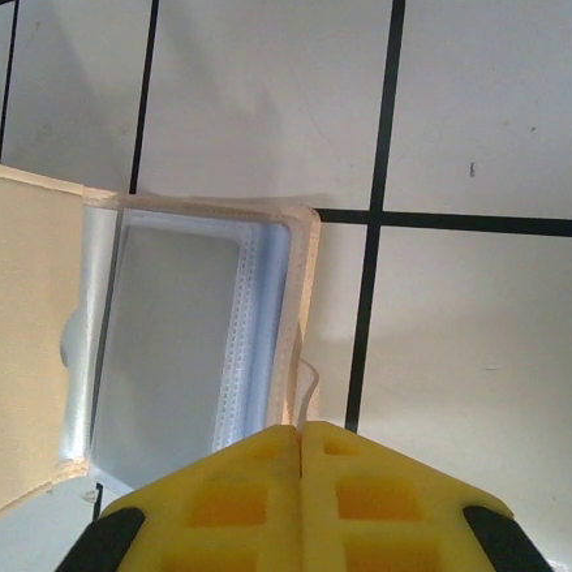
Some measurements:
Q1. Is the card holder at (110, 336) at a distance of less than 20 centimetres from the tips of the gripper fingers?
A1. yes

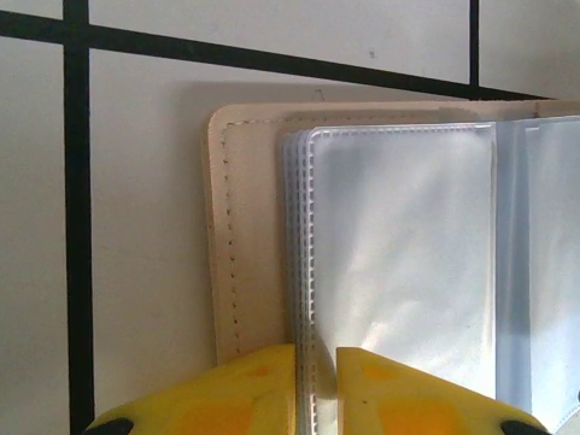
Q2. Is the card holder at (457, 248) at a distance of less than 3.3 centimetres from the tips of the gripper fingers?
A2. no

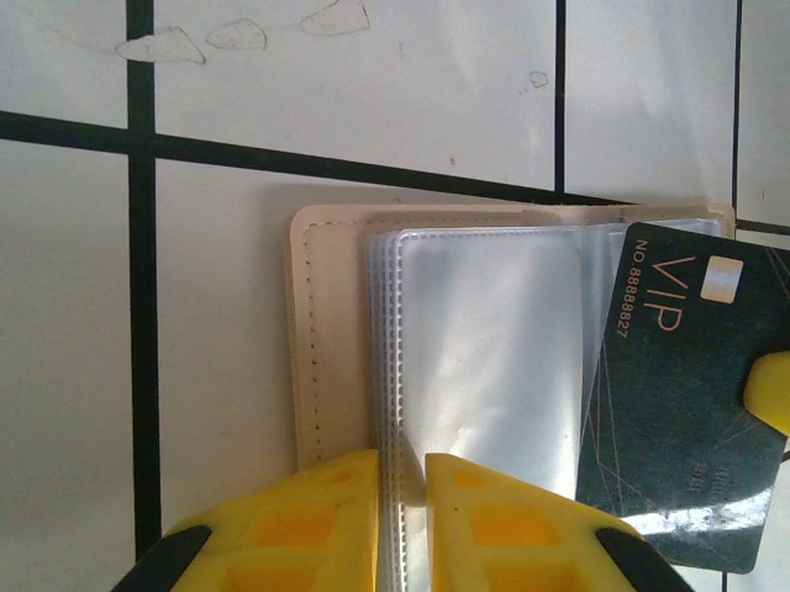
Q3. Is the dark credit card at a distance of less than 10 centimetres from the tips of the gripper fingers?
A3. yes

